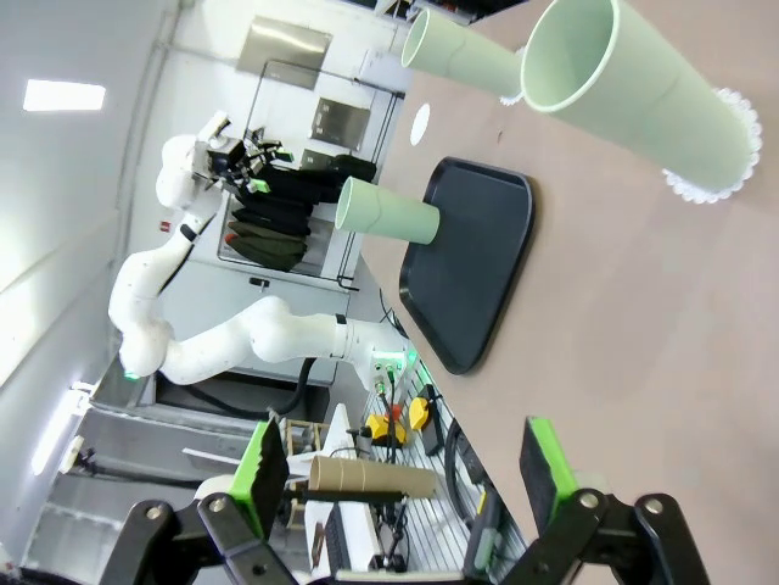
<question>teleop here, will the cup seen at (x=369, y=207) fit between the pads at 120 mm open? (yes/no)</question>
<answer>yes</answer>
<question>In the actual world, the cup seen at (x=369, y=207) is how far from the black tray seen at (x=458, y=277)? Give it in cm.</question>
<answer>17.3 cm</answer>
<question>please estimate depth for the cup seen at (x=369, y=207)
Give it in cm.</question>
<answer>66.1 cm</answer>
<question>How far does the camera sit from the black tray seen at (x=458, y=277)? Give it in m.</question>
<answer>0.621 m</answer>
